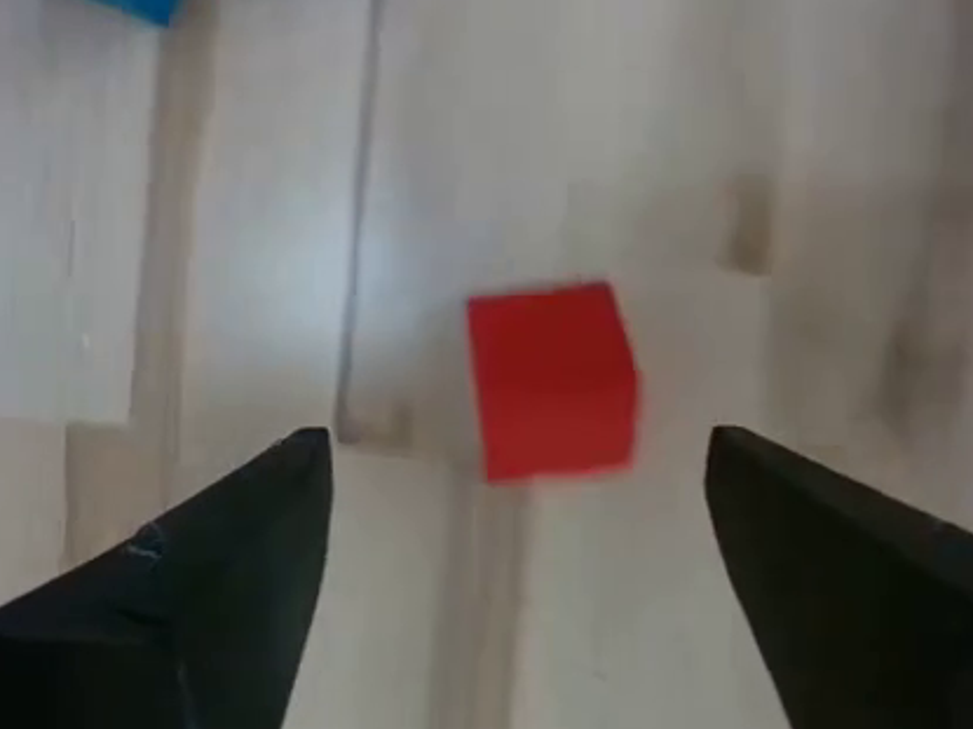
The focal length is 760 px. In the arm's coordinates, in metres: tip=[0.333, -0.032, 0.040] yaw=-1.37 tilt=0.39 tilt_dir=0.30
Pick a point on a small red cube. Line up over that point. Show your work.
Small red cube: at (549, 380)
Going straight down, the gripper lands at: (529, 439)
Error right in the image: about 0.004 m
Error up in the image: about 0.011 m
Image right, in the arm's axes = (cos(yaw), sin(yaw)) = (cos(-1.37), sin(-1.37)) = (0.199, -0.980)
Image up, in the arm's axes = (-sin(yaw), cos(yaw)) = (0.980, 0.199)
Move = error right * image right + error up * image up = 0.004 * (0.199, -0.980) + 0.011 * (0.980, 0.199) = (0.012, -0.002) m
Goal = tip + move = (0.333, -0.032) + (0.012, -0.002) = (0.345, -0.034) m
Distance to move = sqrt(0.012^2 + (-0.002)^2) = 0.012 m
Lined up before the move (within 0.02 m)? 0.012 < 0.02, so yes
